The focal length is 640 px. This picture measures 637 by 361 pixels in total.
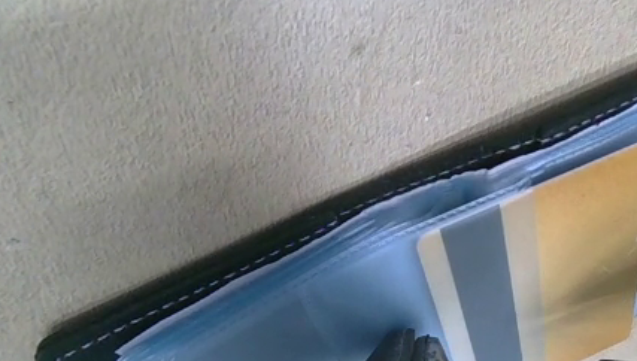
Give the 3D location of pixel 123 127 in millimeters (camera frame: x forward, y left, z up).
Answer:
(103, 28, 7)

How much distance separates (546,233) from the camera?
0.445 feet

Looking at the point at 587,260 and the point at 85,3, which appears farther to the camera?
the point at 587,260

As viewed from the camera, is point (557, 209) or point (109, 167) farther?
point (557, 209)

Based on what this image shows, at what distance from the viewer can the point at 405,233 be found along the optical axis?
125mm

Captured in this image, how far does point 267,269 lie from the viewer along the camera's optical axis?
4.86 inches

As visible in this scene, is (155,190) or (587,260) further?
(587,260)

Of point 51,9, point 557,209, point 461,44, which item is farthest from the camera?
point 557,209

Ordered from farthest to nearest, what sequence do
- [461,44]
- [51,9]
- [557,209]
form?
[557,209] → [461,44] → [51,9]

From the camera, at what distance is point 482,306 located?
14.6 centimetres

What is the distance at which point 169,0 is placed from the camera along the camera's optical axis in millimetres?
93

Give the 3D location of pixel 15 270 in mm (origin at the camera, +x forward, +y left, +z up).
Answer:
(113, 48, -15)

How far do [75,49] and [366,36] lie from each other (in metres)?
0.041

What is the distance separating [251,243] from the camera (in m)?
0.123

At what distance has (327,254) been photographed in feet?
0.408

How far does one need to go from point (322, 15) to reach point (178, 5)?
0.020 meters

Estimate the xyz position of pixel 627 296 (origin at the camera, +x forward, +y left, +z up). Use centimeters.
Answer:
(16.2, -8.5, -3.1)

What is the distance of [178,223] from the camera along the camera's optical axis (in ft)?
0.382

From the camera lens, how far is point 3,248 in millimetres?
110

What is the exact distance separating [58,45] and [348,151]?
1.86 inches

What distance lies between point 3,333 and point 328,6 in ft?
0.260

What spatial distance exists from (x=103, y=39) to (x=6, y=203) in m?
0.030
